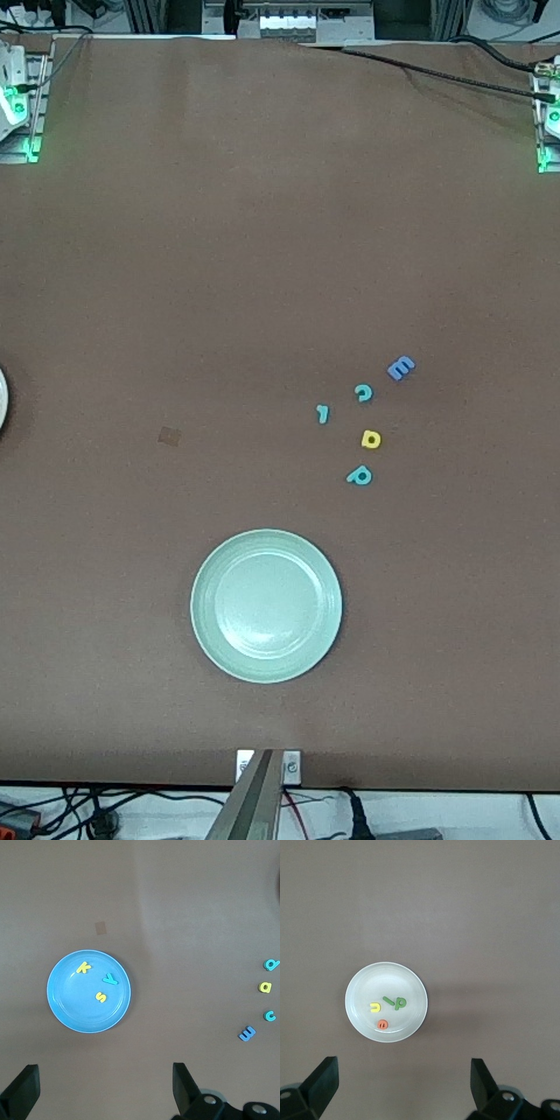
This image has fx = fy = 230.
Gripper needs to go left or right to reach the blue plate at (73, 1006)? Left
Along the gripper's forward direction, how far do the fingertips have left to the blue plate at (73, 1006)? 38.7 cm
